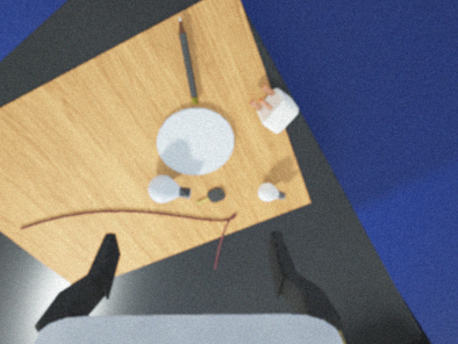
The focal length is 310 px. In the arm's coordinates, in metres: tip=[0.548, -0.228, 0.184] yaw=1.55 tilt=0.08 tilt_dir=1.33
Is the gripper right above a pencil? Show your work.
Pencil: pixel (187, 63)
Going straight down, the gripper lands at: (183, 72)
Offset right in the image ≈ 0.006 m
Offset up in the image ≈ 0.013 m
Image right, in the arm's axes = (cos(yaw), sin(yaw)) = (cos(1.55), sin(1.55)) = (0.021, 1.000)
Image up, in the arm's axes = (-sin(yaw), cos(yaw)) = (-1.000, 0.021)
Move = offset right × image right + offset up × image up = 0.006 × (0.021, 1.000) + 0.013 × (-1.000, 0.021) = (-0.013, 0.006) m
Goal = tip + move = (0.548, -0.228) + (-0.013, 0.006) = (0.535, -0.222) m
Distance to move = √((-0.013)² + 0.006²) = 0.014 m
Lined up (within 0.02 m)? 0.014 < 0.02, so yes
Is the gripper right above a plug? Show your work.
Plug: pixel (276, 109)
Going straight down, the gripper lands at: (183, 72)
Offset right in the image ≈ 0.101 m
Offset up in the image ≈ -0.031 m
Image right, in the arm's axes = (cos(yaw), sin(yaw)) = (cos(1.55), sin(1.55)) = (0.021, 1.000)
Image up, in the arm's axes = (-sin(yaw), cos(yaw)) = (-1.000, 0.021)
Move = offset right × image right + offset up × image up = 0.101 × (0.021, 1.000) + (-0.031) × (-1.000, 0.021) = (0.033, 0.100) m
Goal = tip + move = (0.548, -0.228) + (0.033, 0.100) = (0.581, -0.128) m
Distance to move = √(0.033² + 0.100²) = 0.105 m
Lined up (within 0.02 m)? 0.105 ≥ 0.02, so no
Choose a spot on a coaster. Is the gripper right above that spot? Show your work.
Coaster: pixel (195, 141)
Going straight down, the gripper lands at: (183, 72)
Offset right in the image ≈ 0.012 m
Offset up in the image ≈ -0.088 m
Image right, in the arm's axes = (cos(yaw), sin(yaw)) = (cos(1.55), sin(1.55)) = (0.021, 1.000)
Image up, in the arm's axes = (-sin(yaw), cos(yaw)) = (-1.000, 0.021)
Move = offset right × image right + offset up × image up = 0.012 × (0.021, 1.000) + (-0.088) × (-1.000, 0.021) = (0.088, 0.010) m
Goal = tip + move = (0.548, -0.228) + (0.088, 0.010) = (0.636, -0.218) m
Distance to move = √(0.088² + 0.010²) = 0.089 m
Lined up (within 0.02 m)? 0.089 ≥ 0.02, so no
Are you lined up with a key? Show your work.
Key: pixel (213, 195)
Going straight down, the gripper lands at: (183, 72)
Offset right in the image ≈ 0.036 m
Offset up in the image ≈ -0.183 m
Image right, in the arm's axes = (cos(yaw), sin(yaw)) = (cos(1.55), sin(1.55)) = (0.021, 1.000)
Image up, in the arm's axes = (-sin(yaw), cos(yaw)) = (-1.000, 0.021)
Move = offset right × image right + offset up × image up = 0.036 × (0.021, 1.000) + (-0.183) × (-1.000, 0.021) = (0.184, 0.032) m
Goal = tip + move = (0.548, -0.228) + (0.184, 0.032) = (0.732, -0.196) m
Distance to move = √(0.184² + 0.032²) = 0.187 m
Lined up (within 0.02 m)? 0.187 ≥ 0.02, so no
